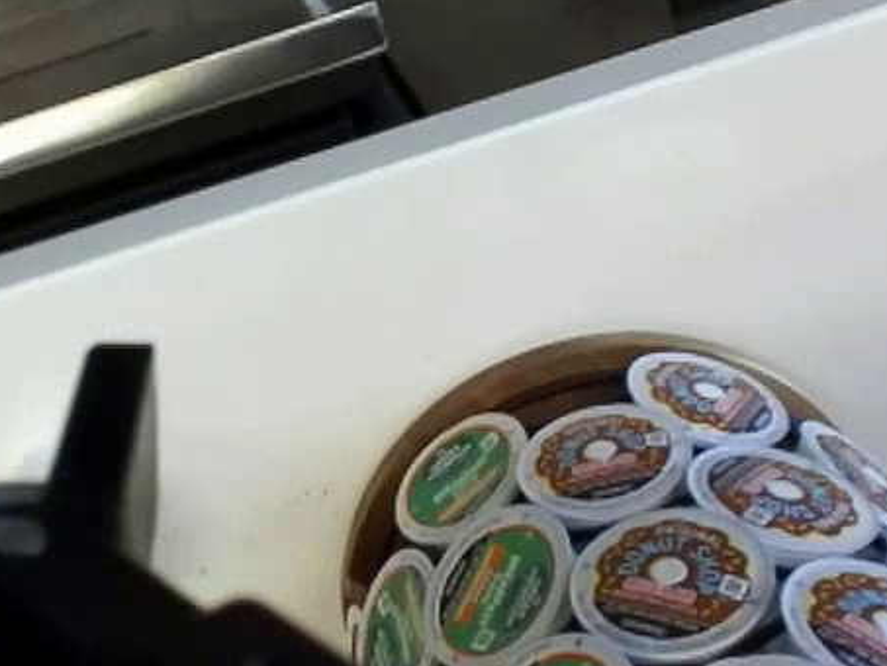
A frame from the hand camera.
The coffee pod at (672, 574) has a width of 4.9cm.
